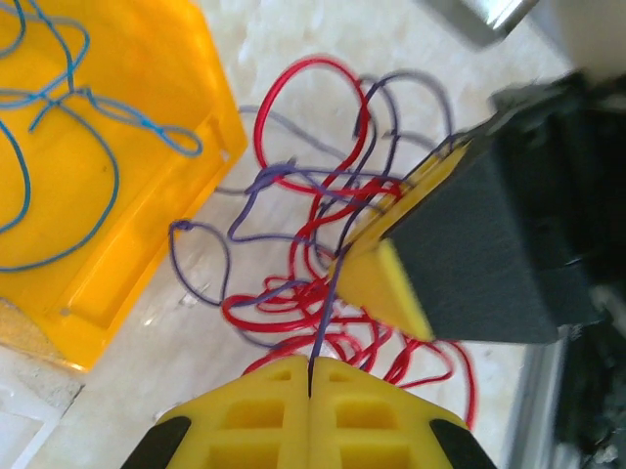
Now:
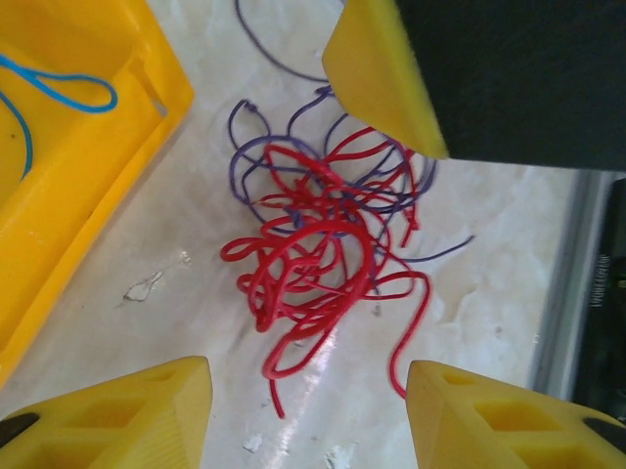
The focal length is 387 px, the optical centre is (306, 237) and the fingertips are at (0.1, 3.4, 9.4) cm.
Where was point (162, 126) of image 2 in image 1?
[225, 168]
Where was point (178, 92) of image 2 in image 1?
[238, 144]
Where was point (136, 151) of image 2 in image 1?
[204, 186]
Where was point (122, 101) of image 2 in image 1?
[205, 149]
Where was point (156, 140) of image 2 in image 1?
[220, 178]
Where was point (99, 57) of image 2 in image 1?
[184, 113]
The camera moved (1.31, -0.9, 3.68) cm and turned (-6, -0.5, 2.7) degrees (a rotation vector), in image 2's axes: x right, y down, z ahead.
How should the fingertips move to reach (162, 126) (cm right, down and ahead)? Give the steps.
Match in image 1: (225, 168)
Lens distortion: small
Without the rotation = (225, 168) rotated by (6, 0.5, -2.7) degrees = (222, 129)
Disparity in x = 222 - 162 = 60 px
Pixels from centre = 222 - 306 = -84 px
Depth = (focal length * move right - pixels from centre * move ahead) / disparity = (387 * 1.31 - (-84) * 3.68) / 60 = (506.97 - (-309.12)) / 60 = 816.09 / 60 = 13.6 cm
Right of the camera = (x - centre x) * depth / focal length = (162 - 306) * 13.6 / 387 = -5.1 cm
Down from the camera = (y - centre y) * depth / focal length = (126 - 237) * 13.6 / 387 = -3.9 cm
From the fingertips = (right, down, depth) - fingertips = (-5.1, -3.9, 13.6) - (0.1, 3.4, 9.4) = (-5.2, -7.3, 4.2) cm
Would the fingertips close on that exact spot? no
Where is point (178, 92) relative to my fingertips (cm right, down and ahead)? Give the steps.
Match in image 1: (238, 144)
Lens distortion: small
Without the rotation = (238, 144) rotated by (6, 0.5, -2.7) degrees = (234, 103)
Disparity in x = 234 - 178 = 56 px
Pixels from centre = 234 - 306 = -72 px
Depth = (focal length * move right - pixels from centre * move ahead) / disparity = (387 * 1.31 - (-72) * 3.68) / 56 = (506.97 - (-264.96)) / 56 = 771.93 / 56 = 13.8 cm
Right of the camera = (x - centre x) * depth / focal length = (178 - 306) * 13.8 / 387 = -4.6 cm
Down from the camera = (y - centre y) * depth / focal length = (92 - 237) * 13.8 / 387 = -5.2 cm
From the fingertips = (right, down, depth) - fingertips = (-4.6, -5.2, 13.8) - (0.1, 3.4, 9.4) = (-4.7, -8.6, 4.4) cm
Would the fingertips close on that exact spot? no
